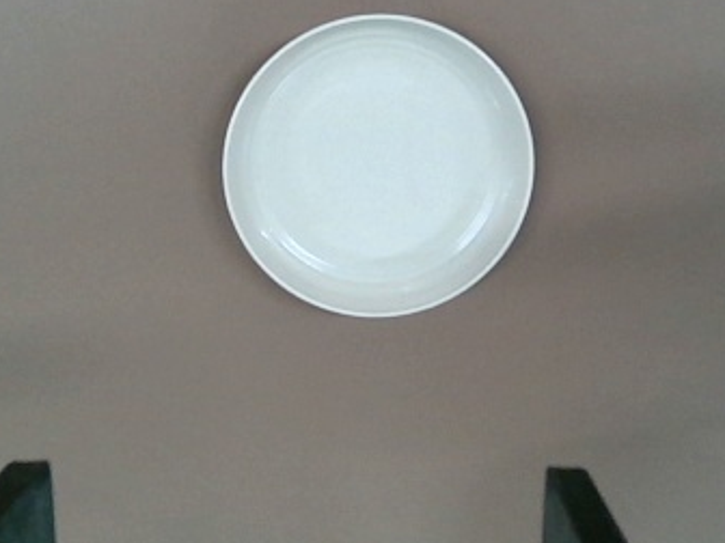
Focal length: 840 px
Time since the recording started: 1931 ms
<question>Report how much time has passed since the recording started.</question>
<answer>1931 ms have passed since the recording started.</answer>
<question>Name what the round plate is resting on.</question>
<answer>A plain brownish surface</answer>
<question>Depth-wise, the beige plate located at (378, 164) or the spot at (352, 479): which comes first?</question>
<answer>The beige plate located at (378, 164)</answer>
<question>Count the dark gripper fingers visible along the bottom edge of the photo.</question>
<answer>There are two gripper fingers visible.</answer>
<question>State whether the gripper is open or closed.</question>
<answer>It is open</answer>
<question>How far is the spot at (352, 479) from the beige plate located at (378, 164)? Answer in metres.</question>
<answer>0.240 meters</answer>
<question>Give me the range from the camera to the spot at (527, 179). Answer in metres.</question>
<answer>0.537 meters</answer>
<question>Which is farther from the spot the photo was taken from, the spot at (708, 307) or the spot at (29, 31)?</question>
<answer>The spot at (708, 307)</answer>
